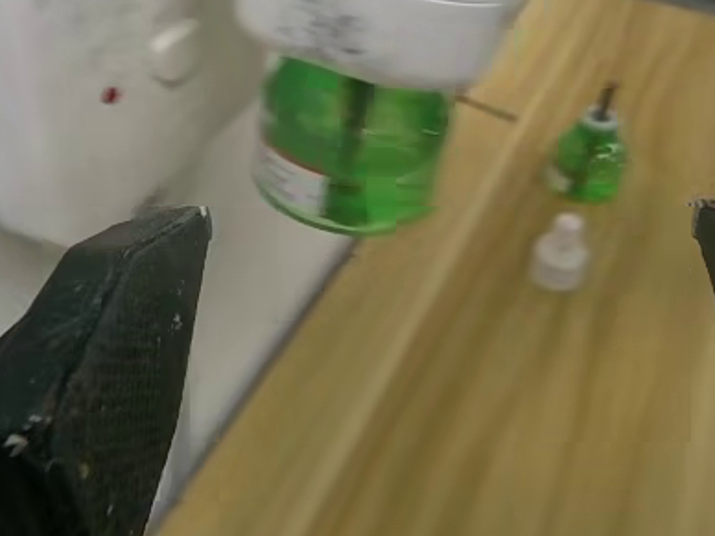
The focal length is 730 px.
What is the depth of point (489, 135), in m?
0.477
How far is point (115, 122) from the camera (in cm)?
17.7
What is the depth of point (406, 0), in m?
0.120
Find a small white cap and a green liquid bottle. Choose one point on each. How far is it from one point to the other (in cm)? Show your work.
Small white cap: at (562, 255), depth: about 37.5 cm
Green liquid bottle: at (586, 172), depth: about 42.0 cm
Offset across the image: about 4.9 cm
Depth offset = 42.0 - 37.5 = 4.5 cm
Straight-line distance = sqrt(offset across the image^2 + depth offset^2) = sqrt(4.9^2 + 4.5^2) = 6.7 cm
